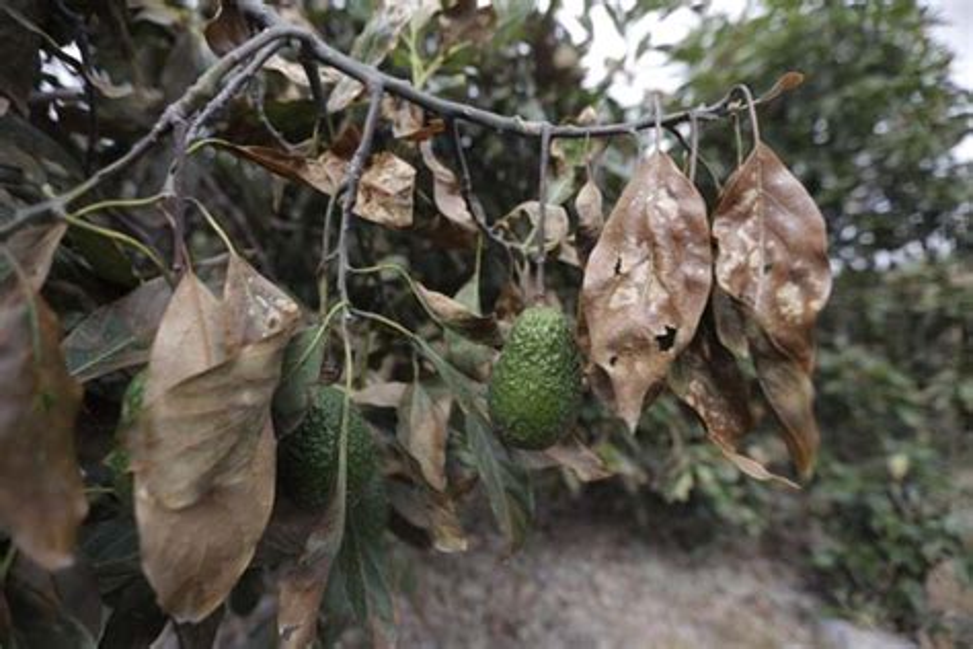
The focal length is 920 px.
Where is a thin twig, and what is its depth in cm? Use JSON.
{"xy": [356, 181], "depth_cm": 56.0}
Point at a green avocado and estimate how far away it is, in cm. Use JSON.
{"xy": [536, 380], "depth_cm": 54.2}
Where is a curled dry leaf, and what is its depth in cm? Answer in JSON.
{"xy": [210, 438], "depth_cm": 42.9}
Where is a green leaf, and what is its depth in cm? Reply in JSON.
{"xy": [298, 376], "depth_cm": 50.5}
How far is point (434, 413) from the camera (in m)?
0.65
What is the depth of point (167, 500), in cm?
41.0
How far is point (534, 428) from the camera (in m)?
0.54
